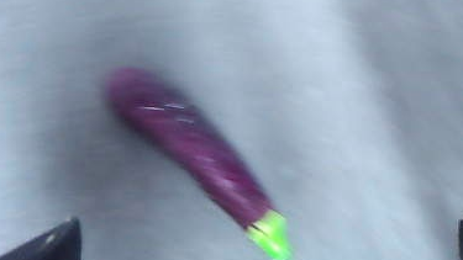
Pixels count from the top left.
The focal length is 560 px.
<question>If you slide a sheet of paper up over the printed photo from its bottom edge, which of the eggplant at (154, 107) or the green cap at (267, 232) gets hidden first?</question>
<answer>the green cap</answer>
<question>Does moving the eggplant to the image centre require increasing its x-coordinate?</question>
<answer>yes</answer>
<question>Cropping steadily from the right border, which object starts losing pixels first: the eggplant or the green cap at (267, 232)?</question>
<answer>the green cap</answer>
<question>If the image is revealed gradually from the bottom up, which of the eggplant or the green cap at (267, 232) appears last?</question>
<answer>the eggplant</answer>
